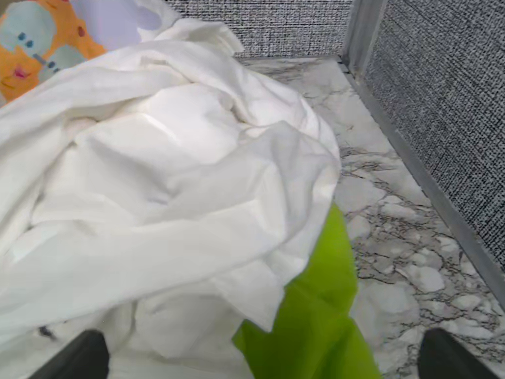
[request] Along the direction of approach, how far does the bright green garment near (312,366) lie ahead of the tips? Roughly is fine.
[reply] 2 in
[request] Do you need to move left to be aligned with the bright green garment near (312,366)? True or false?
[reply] false
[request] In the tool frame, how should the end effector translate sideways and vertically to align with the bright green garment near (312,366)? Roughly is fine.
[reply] right 1 in; down 4 in
